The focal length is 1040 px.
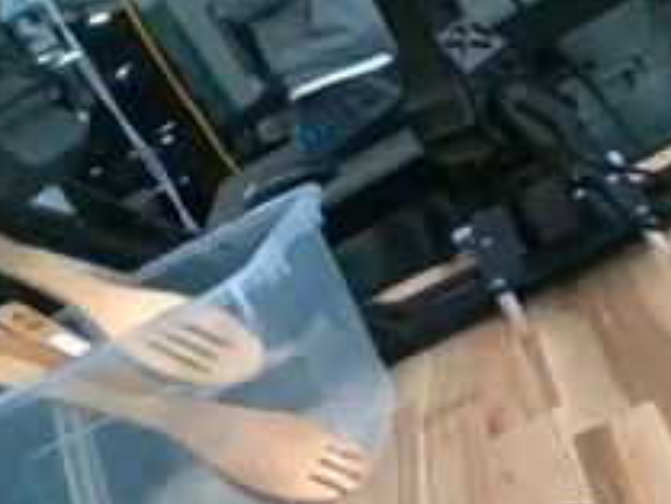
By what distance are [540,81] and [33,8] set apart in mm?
3552

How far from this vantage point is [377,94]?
139.6 cm

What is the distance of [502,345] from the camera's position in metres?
0.681

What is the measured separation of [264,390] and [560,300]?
0.760 feet

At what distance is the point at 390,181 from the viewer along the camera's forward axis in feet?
3.868

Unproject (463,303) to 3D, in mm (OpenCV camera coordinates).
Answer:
(93, 38, 749)

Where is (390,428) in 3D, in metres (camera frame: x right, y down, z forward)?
(0.035, 0.111, 0.647)

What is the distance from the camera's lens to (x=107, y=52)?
3.926 metres

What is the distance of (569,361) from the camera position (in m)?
0.601

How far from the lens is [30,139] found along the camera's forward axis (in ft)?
1.796

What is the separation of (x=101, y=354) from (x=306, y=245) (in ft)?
0.436

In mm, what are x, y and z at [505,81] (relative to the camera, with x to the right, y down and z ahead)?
(114, -111, 705)

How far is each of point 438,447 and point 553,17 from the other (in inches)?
27.12

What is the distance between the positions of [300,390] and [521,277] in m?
0.215

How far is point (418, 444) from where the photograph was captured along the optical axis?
1.987 ft

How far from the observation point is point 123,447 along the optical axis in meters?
0.587

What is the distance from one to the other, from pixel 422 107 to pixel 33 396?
0.318 m

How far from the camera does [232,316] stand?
0.542m
